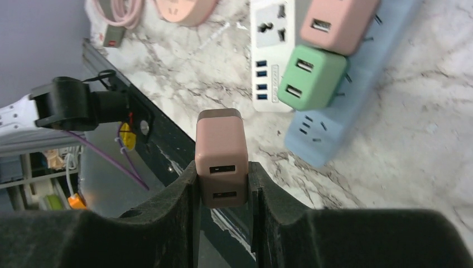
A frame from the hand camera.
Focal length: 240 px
In pixel coordinates with the origin at the top-left and y increasing downward, which has the larger y value: the brown-pink USB charger plug at (221, 140) or the white power strip at (278, 16)?
the brown-pink USB charger plug
If the photo were cut along a vertical line running between the brown-pink USB charger plug at (221, 140) and the blue power strip at (319, 127), which piece would hold the brown-pink USB charger plug at (221, 140), the right or left one?
left
After trading the spots of the brown-pink USB charger plug at (221, 140) and the green plug at (315, 68), which way would the green plug at (315, 68) have moved in the picture, right or left?
left
Towing the blue power strip at (319, 127) and the brown-pink USB charger plug at (221, 140) away from the lens together, is the brown-pink USB charger plug at (221, 140) the trailing one?
yes
In a camera coordinate system whose z axis points into the scene, would the blue power strip at (319, 127) sit at a higher z than the brown-pink USB charger plug at (221, 140)?
yes
